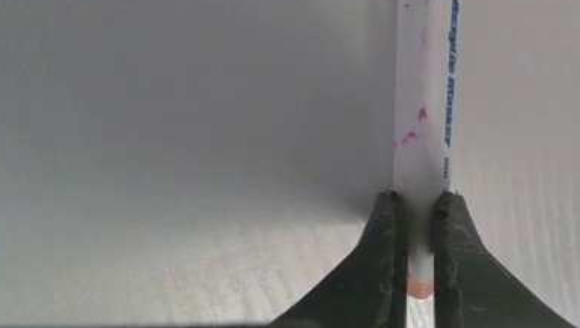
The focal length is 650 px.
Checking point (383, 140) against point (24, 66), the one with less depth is point (24, 66).
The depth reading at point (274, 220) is 14.0cm.
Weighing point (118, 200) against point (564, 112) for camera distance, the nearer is point (118, 200).
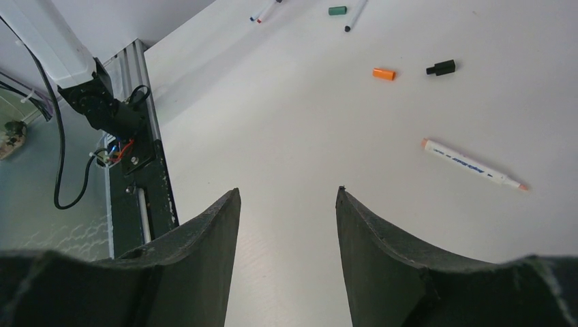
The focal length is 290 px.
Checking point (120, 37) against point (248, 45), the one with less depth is point (248, 45).
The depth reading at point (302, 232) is 36.6cm.
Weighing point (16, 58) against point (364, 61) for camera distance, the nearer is point (364, 61).
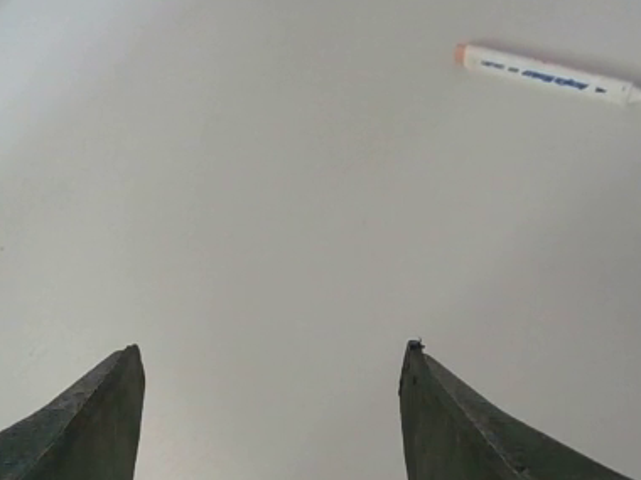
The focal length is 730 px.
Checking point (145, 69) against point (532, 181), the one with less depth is point (532, 181).
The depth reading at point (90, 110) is 48.8cm.
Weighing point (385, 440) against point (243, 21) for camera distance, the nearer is point (385, 440).
